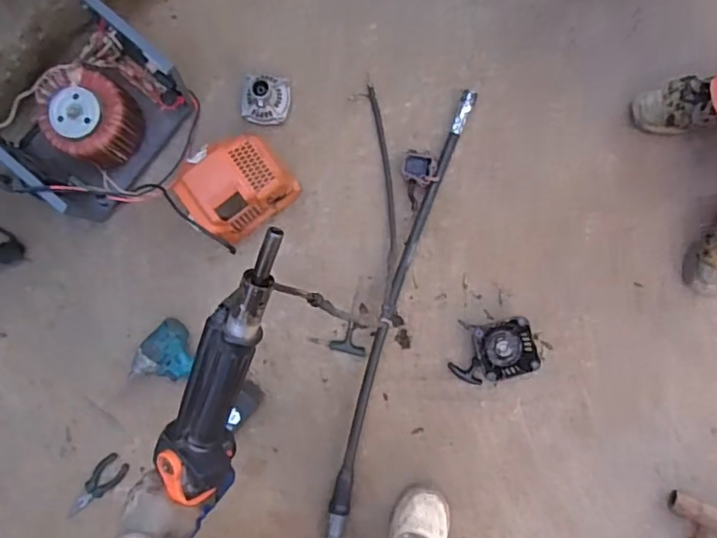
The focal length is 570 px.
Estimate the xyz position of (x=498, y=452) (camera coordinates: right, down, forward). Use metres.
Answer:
(0.267, 0.352, 1.104)

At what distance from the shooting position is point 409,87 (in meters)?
1.103

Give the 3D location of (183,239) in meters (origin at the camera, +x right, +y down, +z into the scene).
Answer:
(-0.341, -0.056, 1.082)

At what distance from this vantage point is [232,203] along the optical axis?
103.4 cm

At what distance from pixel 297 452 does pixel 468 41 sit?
33.92 inches

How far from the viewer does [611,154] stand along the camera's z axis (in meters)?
1.129

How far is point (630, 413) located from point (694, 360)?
15.2 centimetres

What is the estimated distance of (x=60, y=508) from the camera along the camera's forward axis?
1088mm

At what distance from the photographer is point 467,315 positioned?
1111 millimetres

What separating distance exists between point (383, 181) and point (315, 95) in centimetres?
21.1

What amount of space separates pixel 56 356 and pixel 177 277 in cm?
29.0

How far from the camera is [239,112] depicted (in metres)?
1.088

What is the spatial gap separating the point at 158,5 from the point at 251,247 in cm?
49.7

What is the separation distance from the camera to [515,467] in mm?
1105

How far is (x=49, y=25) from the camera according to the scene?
997 millimetres

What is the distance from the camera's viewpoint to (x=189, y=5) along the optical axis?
108.6cm

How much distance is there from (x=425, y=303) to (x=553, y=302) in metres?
0.243

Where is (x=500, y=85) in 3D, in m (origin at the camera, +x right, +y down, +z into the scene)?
(0.267, -0.348, 1.110)
